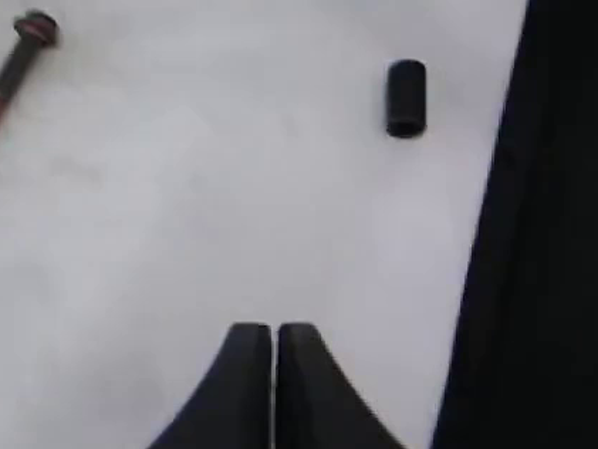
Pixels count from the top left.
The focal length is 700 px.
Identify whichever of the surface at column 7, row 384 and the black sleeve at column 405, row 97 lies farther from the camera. the black sleeve at column 405, row 97
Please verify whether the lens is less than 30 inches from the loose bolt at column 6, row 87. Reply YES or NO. YES
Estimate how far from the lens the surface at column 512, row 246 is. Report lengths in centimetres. roughly 30.1 centimetres
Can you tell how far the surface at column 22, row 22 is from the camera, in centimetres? roughly 30.6 centimetres
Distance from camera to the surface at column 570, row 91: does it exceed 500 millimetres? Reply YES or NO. NO
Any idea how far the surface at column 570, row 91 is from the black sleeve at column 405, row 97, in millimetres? roughly 84 millimetres
